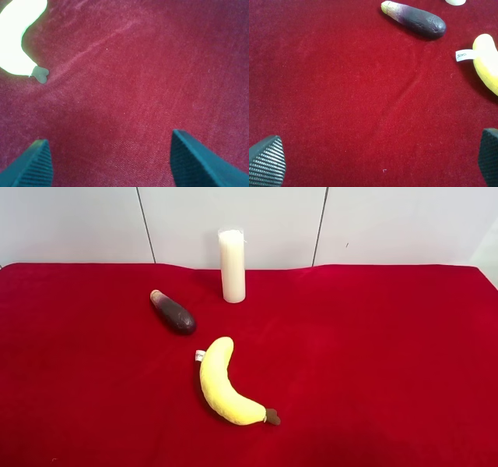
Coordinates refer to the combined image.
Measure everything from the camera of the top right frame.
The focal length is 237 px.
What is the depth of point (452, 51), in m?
0.480
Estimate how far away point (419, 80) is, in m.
0.440
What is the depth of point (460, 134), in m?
0.386
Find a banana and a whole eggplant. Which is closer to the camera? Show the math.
Banana: at (487, 62), depth ≈ 42.6 cm
Whole eggplant: at (415, 19), depth ≈ 47.4 cm
Compare the depths: 42.6 < 47.4
Closer to the camera: banana
